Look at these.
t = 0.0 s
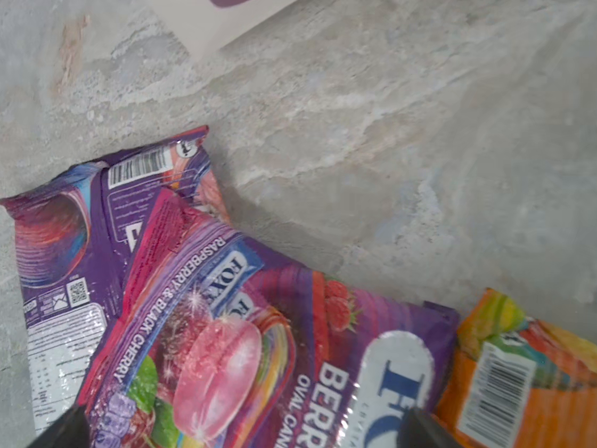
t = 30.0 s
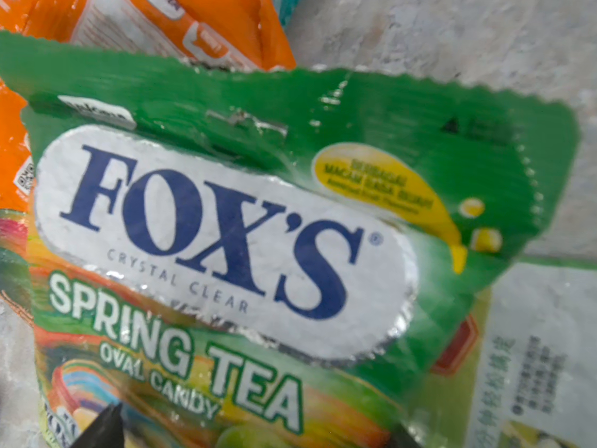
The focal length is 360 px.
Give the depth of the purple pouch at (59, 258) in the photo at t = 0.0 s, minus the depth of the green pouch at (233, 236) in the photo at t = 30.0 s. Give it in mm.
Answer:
111 millimetres
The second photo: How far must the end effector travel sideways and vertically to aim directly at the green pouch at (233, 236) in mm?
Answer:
left: 5 millimetres and up: 50 millimetres
